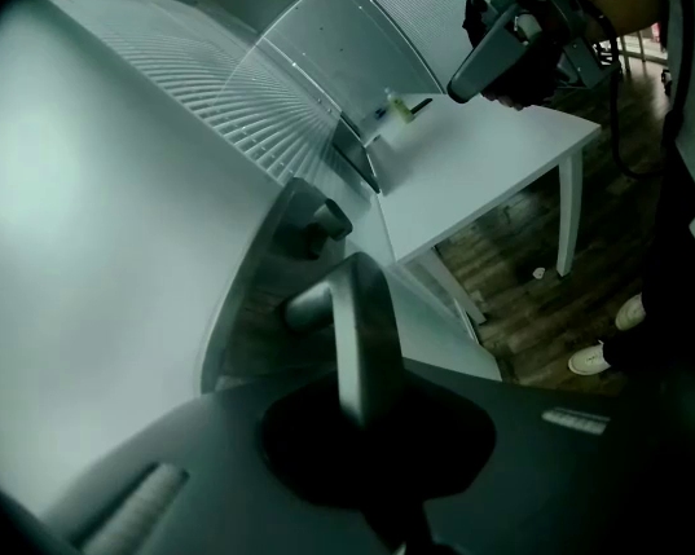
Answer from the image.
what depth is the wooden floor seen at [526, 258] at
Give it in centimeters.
approximately 75.4 centimeters
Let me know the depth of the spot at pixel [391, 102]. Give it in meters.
approximately 0.753 meters
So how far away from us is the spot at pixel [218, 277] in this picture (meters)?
approximately 0.150 meters
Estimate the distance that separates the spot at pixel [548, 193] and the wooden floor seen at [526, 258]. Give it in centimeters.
approximately 48.1 centimeters
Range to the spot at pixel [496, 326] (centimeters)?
approximately 76.2 centimeters
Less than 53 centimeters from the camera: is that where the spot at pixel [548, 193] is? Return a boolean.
false
